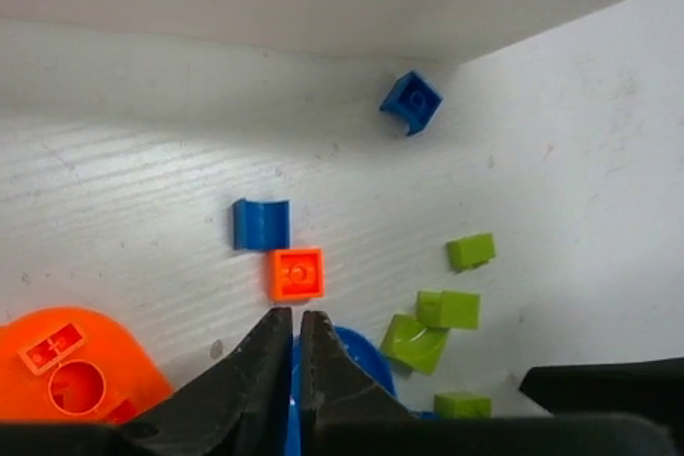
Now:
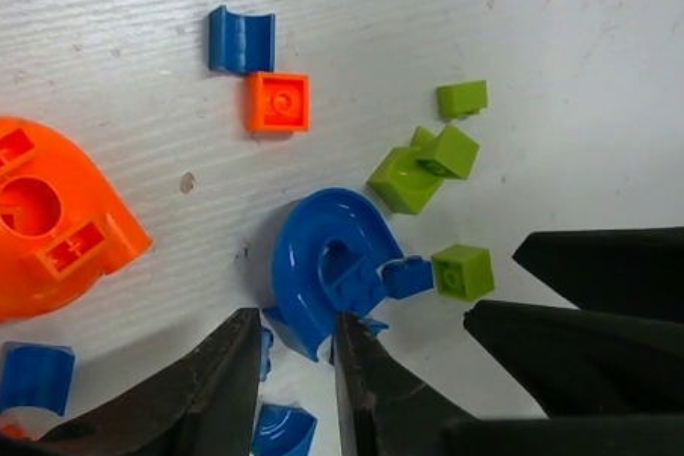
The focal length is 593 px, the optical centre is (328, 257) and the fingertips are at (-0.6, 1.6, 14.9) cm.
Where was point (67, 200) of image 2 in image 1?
[108, 379]
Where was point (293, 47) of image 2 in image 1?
[308, 222]
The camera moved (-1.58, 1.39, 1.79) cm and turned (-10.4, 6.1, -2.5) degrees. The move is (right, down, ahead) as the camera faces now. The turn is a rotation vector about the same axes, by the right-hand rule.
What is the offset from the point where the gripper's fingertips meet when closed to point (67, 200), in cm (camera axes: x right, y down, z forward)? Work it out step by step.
In image 1: (108, 379)
Lens distortion: small
With the camera's turn undone = (108, 379) rotated by (10.4, -6.1, 2.5) degrees = (35, 261)
Disparity in y = 261 - 200 = 61 px
Pixels from centre = 261 - 257 = 4 px
Depth = (focal length * move down - pixels from centre * move ahead) / disparity = (593 * 1.39 - 4 * 1.79) / 61 = (824.27 - 7.16) / 61 = 817.11 / 61 = 13.4 cm
Right of the camera = (x - centre x) * depth / focal length = (67 - 328) * 13.4 / 593 = -5.9 cm
Down from the camera = (y - centre y) * depth / focal length = (200 - 257) * 13.4 / 593 = -1.3 cm
Offset = (right, down, depth) - fingertips = (-5.9, -1.3, 13.4) - (-0.6, 1.6, 14.9) = (-5.3, -2.9, -1.5) cm
Between the fingers? no
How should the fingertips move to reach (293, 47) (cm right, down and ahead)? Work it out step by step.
In image 1: (308, 222)
Lens distortion: small
With the camera's turn undone = (308, 222) rotated by (10.4, -6.1, 2.5) degrees = (247, 108)
Disparity in y = 108 - 47 = 61 px
Pixels from centre = 108 - 257 = -149 px
Depth = (focal length * move down - pixels from centre * move ahead) / disparity = (593 * 1.39 - (-149) * 1.79) / 61 = (824.27 - (-266.71)) / 61 = 1090.98 / 61 = 17.9 cm
Right of the camera = (x - centre x) * depth / focal length = (293 - 328) * 17.9 / 593 = -1.1 cm
Down from the camera = (y - centre y) * depth / focal length = (47 - 257) * 17.9 / 593 = -6.3 cm
Offset = (right, down, depth) - fingertips = (-1.1, -6.3, 17.9) - (-0.6, 1.6, 14.9) = (-0.5, -7.9, 3.0) cm
Between the fingers? no
